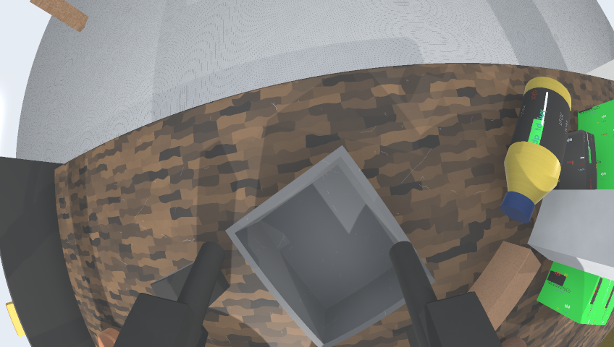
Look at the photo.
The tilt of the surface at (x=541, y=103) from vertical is 35°.
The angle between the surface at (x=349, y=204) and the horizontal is 0°.
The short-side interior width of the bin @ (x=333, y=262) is 75 mm.
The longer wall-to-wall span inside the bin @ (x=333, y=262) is 91 mm.
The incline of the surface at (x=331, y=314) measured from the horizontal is 90°.
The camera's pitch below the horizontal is 84°.
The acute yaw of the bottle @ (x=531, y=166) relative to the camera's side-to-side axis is 57°.
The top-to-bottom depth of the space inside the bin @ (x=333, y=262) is 48 mm.
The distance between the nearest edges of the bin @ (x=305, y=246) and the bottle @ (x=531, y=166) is 86 mm.
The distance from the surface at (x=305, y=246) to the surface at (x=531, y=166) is 189 mm.
